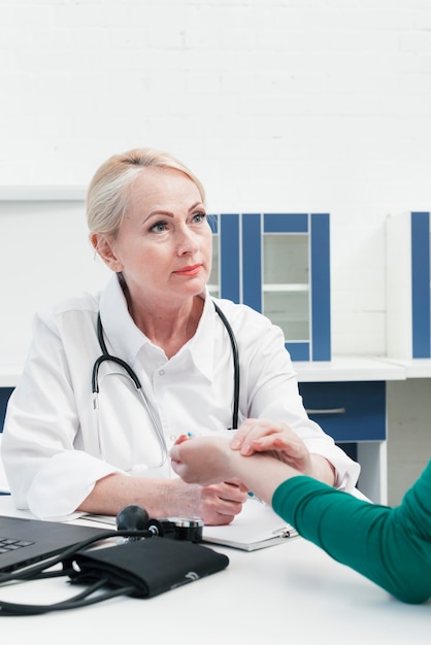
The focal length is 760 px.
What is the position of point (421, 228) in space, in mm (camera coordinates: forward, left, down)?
(3021, -817, -375)

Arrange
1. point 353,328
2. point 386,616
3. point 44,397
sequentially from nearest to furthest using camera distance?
point 386,616 → point 44,397 → point 353,328

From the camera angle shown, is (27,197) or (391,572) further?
(27,197)

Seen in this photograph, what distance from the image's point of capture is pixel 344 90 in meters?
3.40

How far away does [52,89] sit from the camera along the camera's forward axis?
329 centimetres

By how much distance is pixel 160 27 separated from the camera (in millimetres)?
3314

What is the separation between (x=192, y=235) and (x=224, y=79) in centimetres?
204

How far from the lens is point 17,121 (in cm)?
329

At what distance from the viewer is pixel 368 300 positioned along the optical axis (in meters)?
3.44

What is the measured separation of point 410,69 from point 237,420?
2.47 metres

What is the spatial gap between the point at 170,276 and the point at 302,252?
1648 millimetres

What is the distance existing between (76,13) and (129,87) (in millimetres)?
375

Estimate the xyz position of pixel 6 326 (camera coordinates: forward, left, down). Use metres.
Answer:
(2.95, 0.81, 0.01)

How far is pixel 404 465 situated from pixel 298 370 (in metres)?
1.02

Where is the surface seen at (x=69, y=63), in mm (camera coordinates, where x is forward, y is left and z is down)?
(3289, 631, -1121)

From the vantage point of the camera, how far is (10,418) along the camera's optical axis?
4.49ft

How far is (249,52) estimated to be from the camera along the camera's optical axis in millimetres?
3355

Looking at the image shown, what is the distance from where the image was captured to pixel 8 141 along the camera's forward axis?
3.29 metres

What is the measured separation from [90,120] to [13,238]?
715 millimetres

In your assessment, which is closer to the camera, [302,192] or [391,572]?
[391,572]

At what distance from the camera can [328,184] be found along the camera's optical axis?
341 cm

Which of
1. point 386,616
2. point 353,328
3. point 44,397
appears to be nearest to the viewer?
point 386,616

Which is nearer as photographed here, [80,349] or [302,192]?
[80,349]
